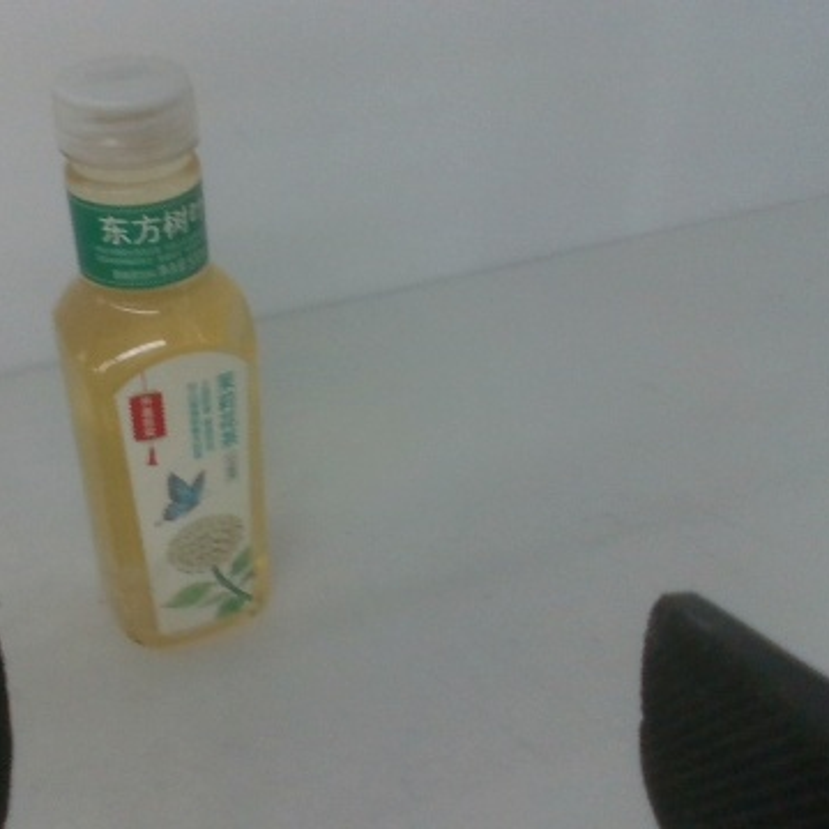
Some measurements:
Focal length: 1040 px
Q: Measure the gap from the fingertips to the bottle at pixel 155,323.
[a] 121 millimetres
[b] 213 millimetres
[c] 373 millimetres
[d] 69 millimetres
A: [b]
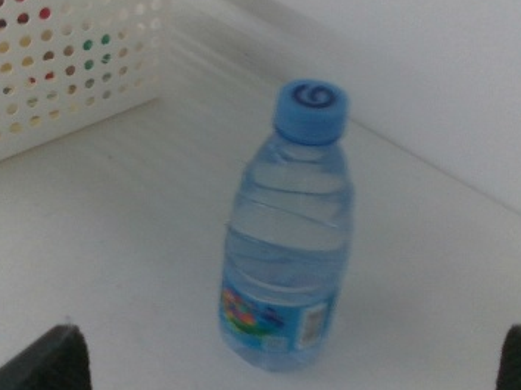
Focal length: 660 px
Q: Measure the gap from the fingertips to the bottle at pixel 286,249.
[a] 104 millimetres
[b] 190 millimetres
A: [b]
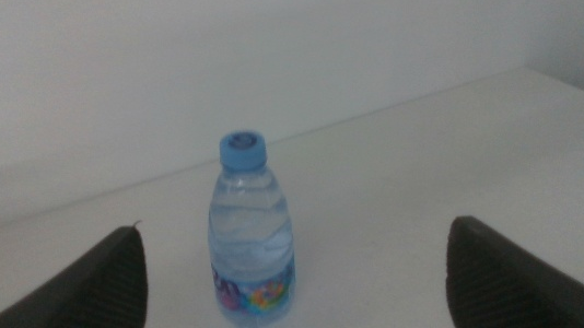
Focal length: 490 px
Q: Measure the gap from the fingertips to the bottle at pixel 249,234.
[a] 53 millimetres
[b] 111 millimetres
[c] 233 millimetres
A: [c]
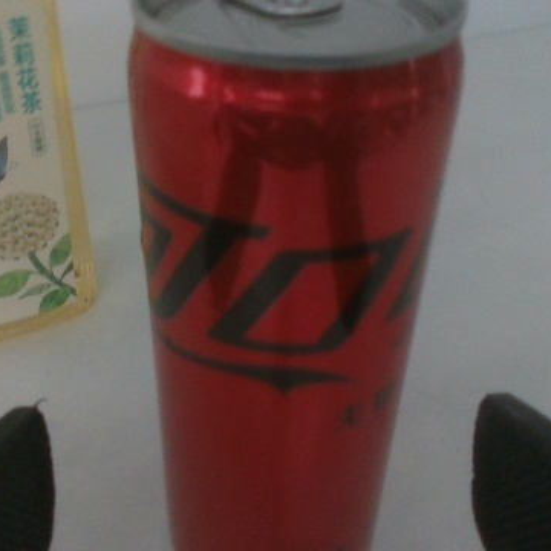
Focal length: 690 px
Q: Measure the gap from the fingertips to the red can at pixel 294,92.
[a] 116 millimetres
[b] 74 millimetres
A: [b]
